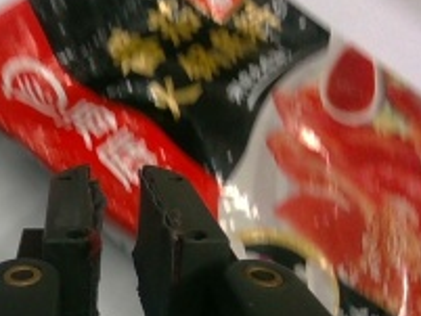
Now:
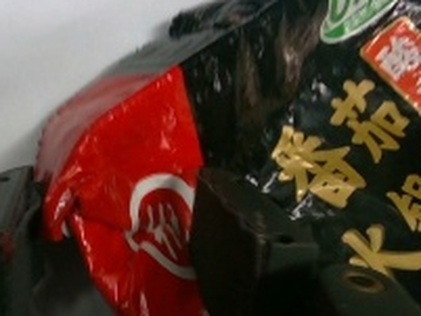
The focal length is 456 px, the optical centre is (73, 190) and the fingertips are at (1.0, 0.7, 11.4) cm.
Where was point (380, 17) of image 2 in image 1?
out of view
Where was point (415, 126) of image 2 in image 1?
[205, 24]
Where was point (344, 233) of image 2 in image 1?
[151, 87]
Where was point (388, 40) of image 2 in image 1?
out of view
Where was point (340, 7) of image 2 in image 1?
out of view
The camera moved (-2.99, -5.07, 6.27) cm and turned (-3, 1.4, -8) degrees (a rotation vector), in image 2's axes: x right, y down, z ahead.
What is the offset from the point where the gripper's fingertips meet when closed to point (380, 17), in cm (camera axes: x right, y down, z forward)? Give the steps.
Match in image 1: out of view, so can't triangulate
Depth ≈ 11.7 cm
Right of the camera = (x - centre x) · depth / focal length = (380 - 73) · 11.7 / 456 = 7.9 cm
Down from the camera = (y - centre y) · depth / focal length = (17 - 190) · 11.7 / 456 = -4.4 cm
From the fingertips = (right, down, depth) - fingertips = (7.9, -4.4, 11.7) - (1.0, 0.7, 11.4) = (6.9, -5.1, 0.3) cm
Is that point where the fingertips would close? no
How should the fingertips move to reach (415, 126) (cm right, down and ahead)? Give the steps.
Match in image 1: (205, 24)
Lens distortion: small
Corrected for the turn = (205, 24) rotated by (3, -1.4, 8) degrees = (219, 17)
Shift in x = 219 - 415 = -196 px
Pixels from centre = 219 - 73 = 146 px
Depth = (focal length · move right - pixels from centre · move ahead) / shift = (456 · (-2.99) - 146 · 6.27) / (-196) = (-1363.44 - 915.42) / (-196) = -2278.86 / (-196) = 11.6 cm
Right of the camera = (x - centre x) · depth / focal length = (415 - 73) · 11.6 / 456 = 8.7 cm
Down from the camera = (y - centre y) · depth / focal length = (126 - 190) · 11.6 / 456 = -1.6 cm
From the fingertips = (right, down, depth) - fingertips = (8.7, -1.6, 11.6) - (1.0, 0.7, 11.4) = (7.7, -2.3, 0.2) cm
Is that point where the fingertips would close? no
